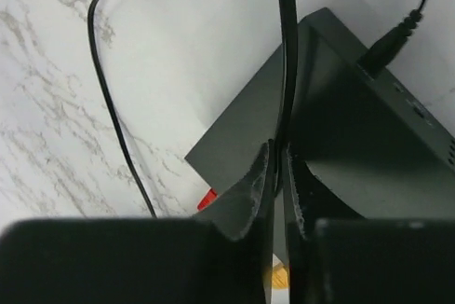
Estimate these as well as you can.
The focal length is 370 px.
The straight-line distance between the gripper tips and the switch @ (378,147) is 1.6 inches.
